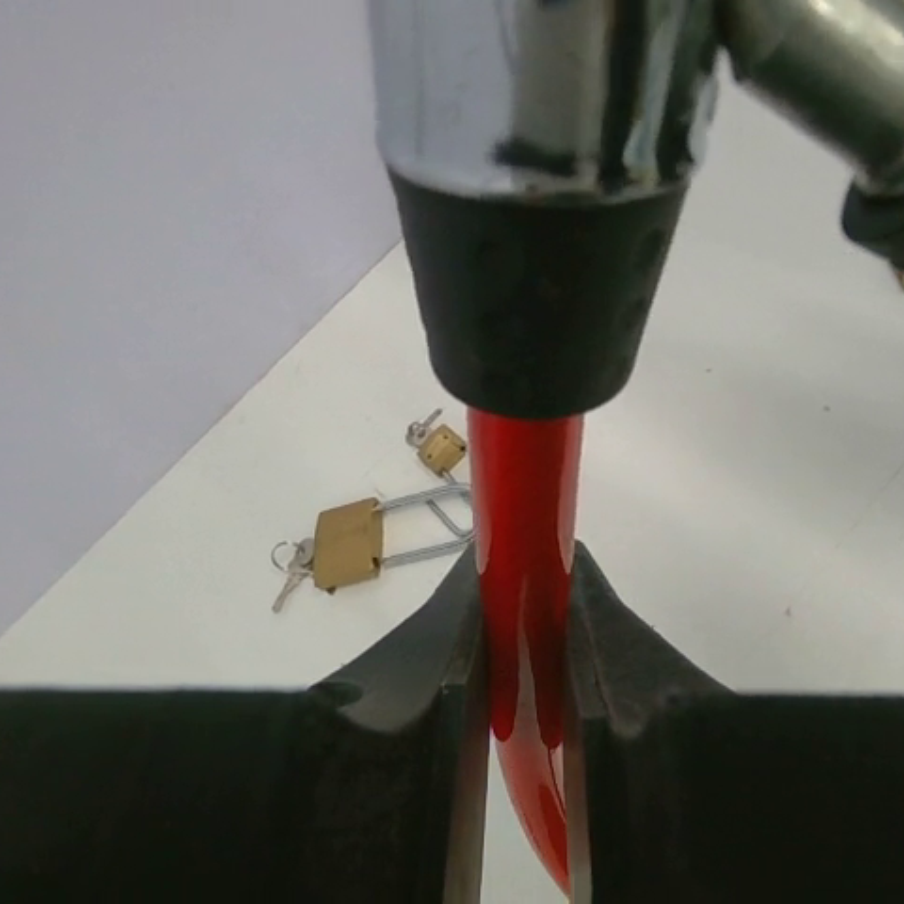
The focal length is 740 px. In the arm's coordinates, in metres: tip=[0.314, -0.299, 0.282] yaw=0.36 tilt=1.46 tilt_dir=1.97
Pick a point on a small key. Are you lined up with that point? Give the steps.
Small key: at (304, 550)
Where the gripper would land, going straight down: (703, 778)
Offset right in the image ≈ -0.257 m
Offset up in the image ≈ 0.162 m
Image right, in the arm's axes = (cos(yaw), sin(yaw)) = (cos(0.36), sin(0.36)) = (0.936, 0.352)
Image up, in the arm's axes = (-sin(yaw), cos(yaw)) = (-0.352, 0.936)
Move = offset right × image right + offset up × image up = -0.257 × (0.936, 0.352) + 0.162 × (-0.352, 0.936) = (-0.298, 0.061) m
Goal = tip + move = (0.314, -0.299) + (-0.298, 0.061) = (0.016, -0.238) m
Distance to move = √((-0.298)² + 0.061²) = 0.304 m
Lined up (within 0.02 m)? 0.304 ≥ 0.02, so no
